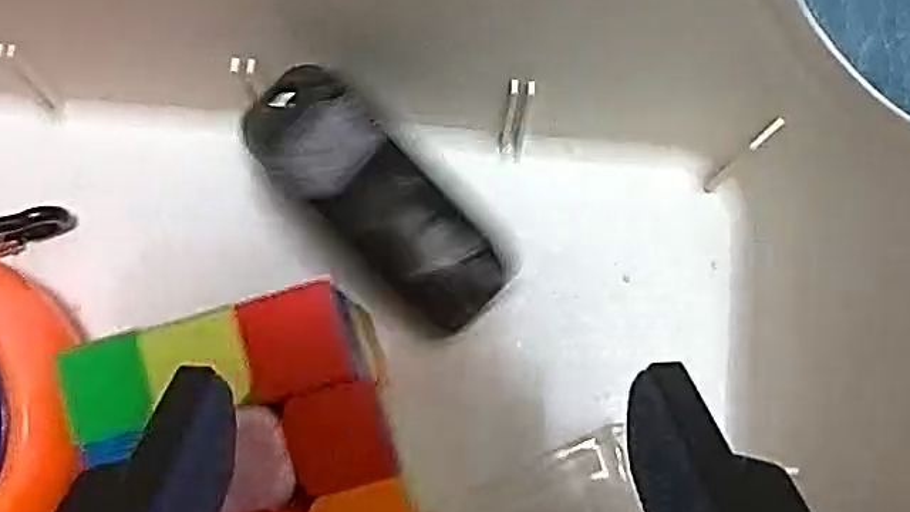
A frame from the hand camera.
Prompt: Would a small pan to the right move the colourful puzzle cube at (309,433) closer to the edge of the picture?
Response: yes

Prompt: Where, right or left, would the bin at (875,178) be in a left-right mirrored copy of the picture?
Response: left

